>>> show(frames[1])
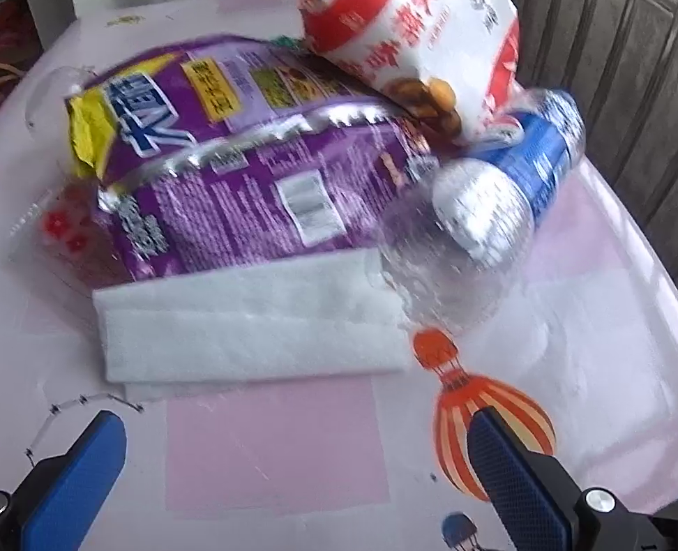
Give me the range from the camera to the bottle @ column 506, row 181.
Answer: 19cm
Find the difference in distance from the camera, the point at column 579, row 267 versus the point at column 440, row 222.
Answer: 7cm
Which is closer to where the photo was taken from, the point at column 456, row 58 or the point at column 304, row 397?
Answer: The point at column 304, row 397
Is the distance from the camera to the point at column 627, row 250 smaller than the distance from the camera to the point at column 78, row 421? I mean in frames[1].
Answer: Nope
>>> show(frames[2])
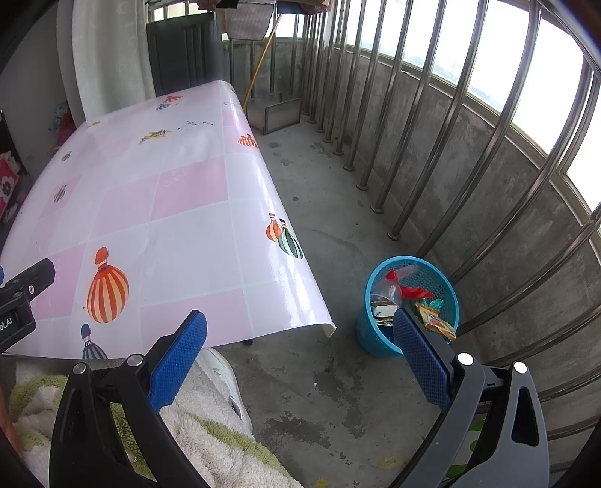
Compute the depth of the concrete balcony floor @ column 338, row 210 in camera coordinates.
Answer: 92cm
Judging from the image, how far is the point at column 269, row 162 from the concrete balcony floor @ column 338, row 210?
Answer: 44cm
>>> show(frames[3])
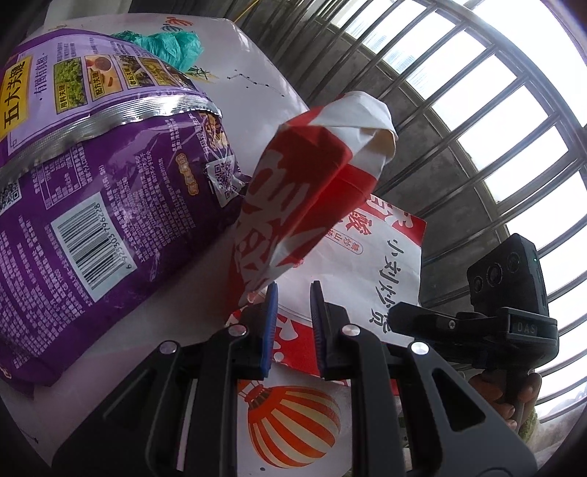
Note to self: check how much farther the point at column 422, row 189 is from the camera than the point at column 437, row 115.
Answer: 14cm
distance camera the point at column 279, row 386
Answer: 10cm
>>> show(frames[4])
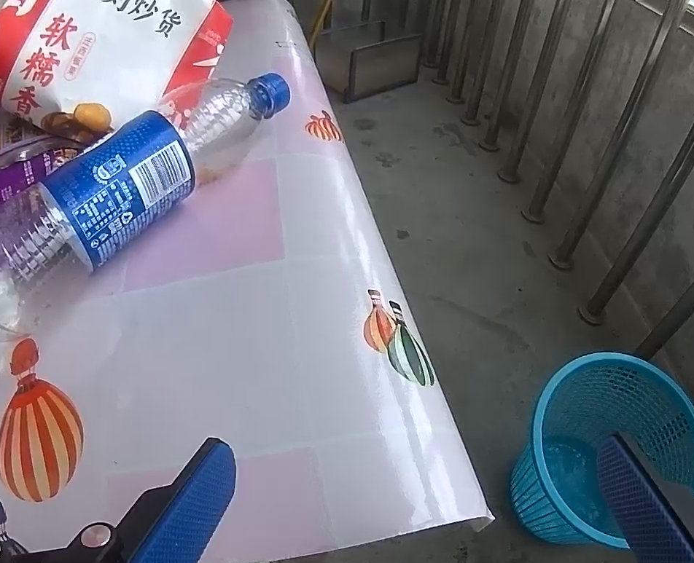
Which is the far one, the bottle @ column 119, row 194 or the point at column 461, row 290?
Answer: The point at column 461, row 290
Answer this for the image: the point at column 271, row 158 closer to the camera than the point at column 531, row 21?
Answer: Yep
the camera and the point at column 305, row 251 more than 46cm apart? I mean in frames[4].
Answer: Nope
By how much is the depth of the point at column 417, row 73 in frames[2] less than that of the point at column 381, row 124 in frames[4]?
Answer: 70cm
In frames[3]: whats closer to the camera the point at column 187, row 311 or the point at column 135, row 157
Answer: The point at column 135, row 157
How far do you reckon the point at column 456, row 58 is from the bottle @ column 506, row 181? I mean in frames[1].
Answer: 11cm
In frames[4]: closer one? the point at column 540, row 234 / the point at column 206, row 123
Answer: The point at column 206, row 123
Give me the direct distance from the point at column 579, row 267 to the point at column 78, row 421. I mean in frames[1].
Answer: 30cm
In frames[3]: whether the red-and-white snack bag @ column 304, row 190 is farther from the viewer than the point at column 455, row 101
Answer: Nope
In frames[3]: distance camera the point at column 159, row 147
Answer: 8cm
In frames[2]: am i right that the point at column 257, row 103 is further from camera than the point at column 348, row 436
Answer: Yep
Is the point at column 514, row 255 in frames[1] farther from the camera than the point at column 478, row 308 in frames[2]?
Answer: Nope
